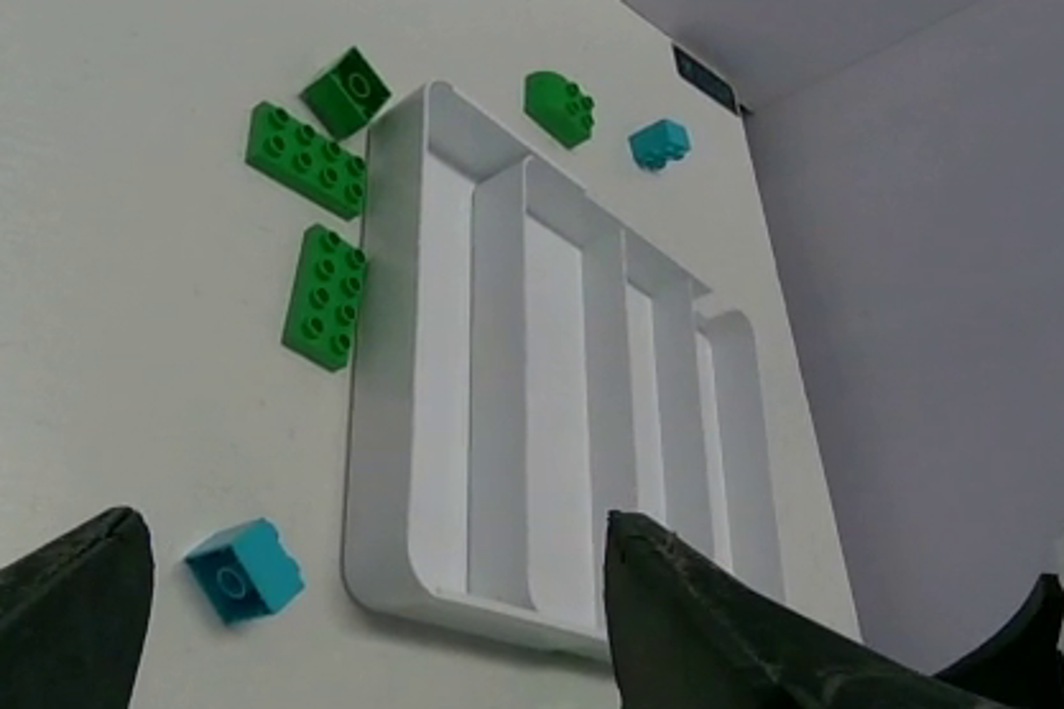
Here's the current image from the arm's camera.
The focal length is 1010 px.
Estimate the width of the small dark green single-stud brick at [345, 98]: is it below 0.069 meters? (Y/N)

Y

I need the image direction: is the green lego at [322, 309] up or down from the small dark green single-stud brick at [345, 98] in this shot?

down

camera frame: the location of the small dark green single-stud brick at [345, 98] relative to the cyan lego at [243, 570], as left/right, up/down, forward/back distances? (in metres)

0.03 meters right; 0.21 meters up; 0.13 meters forward

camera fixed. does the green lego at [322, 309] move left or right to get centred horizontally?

right

